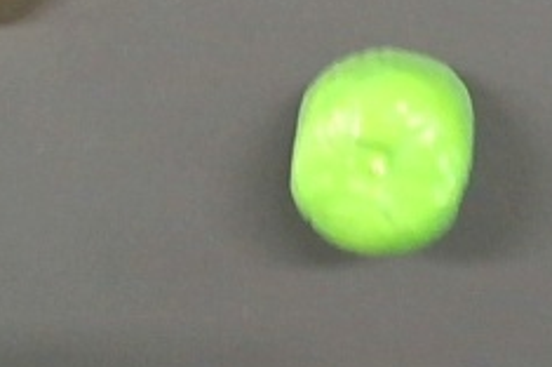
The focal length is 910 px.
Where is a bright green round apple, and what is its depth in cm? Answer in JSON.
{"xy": [384, 149], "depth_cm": 31.0}
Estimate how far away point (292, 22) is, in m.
0.363
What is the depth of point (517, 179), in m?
0.369
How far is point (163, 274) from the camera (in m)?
0.385
